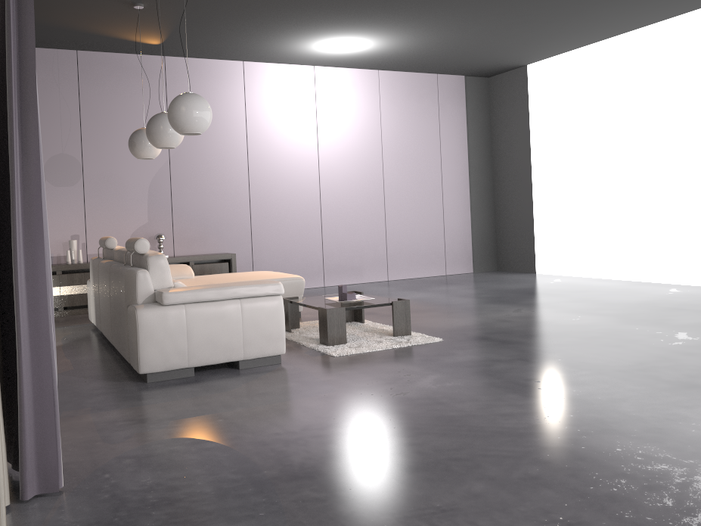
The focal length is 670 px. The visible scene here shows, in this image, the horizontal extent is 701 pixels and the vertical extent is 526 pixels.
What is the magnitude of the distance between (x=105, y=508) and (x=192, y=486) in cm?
30

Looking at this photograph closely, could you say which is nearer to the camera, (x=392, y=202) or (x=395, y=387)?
(x=395, y=387)

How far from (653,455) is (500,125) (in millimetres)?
8196

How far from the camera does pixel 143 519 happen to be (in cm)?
217

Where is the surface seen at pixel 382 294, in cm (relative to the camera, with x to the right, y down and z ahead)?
(38, 37, 795)

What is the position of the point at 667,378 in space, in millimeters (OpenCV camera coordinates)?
(1674, 609, 3595)

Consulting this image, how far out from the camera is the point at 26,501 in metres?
2.35

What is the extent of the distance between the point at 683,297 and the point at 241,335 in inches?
180

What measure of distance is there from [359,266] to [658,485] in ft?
23.6

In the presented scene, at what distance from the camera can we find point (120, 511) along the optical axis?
2235mm

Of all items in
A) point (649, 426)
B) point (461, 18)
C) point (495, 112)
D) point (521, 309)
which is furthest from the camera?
point (495, 112)

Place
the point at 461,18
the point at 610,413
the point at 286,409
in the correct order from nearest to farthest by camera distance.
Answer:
the point at 610,413 < the point at 286,409 < the point at 461,18

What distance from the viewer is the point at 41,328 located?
2.32 metres

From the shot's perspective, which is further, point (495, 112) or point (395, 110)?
point (495, 112)

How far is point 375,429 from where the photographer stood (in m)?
2.96

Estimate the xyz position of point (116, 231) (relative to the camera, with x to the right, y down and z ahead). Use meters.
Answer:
(-2.76, -0.38, 7.88)

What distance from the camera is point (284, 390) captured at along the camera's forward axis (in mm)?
3689

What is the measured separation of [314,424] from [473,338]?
7.14 ft

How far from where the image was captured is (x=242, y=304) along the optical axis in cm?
422

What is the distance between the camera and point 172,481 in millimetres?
2468

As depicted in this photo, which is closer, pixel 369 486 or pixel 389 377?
pixel 369 486

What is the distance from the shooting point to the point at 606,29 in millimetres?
7755

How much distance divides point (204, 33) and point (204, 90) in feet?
3.90
